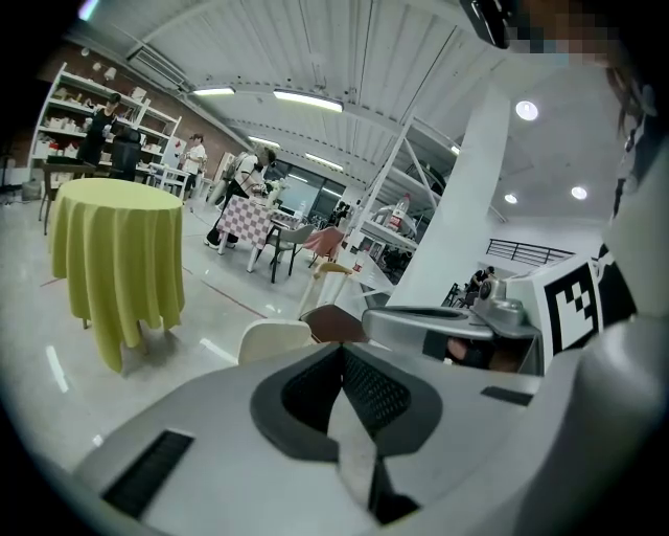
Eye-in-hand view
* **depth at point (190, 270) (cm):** 118.5
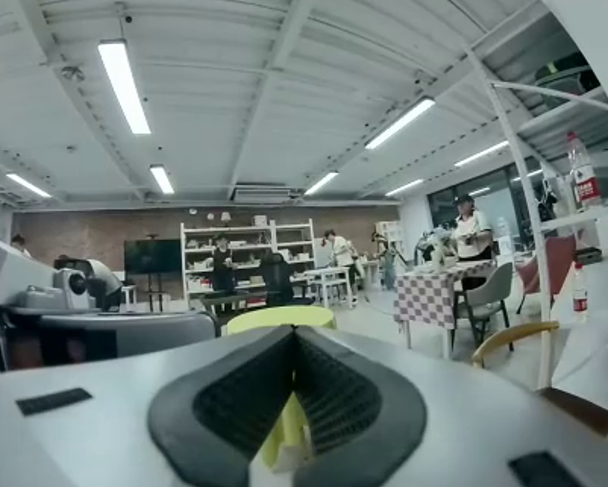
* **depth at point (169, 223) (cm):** 464.1
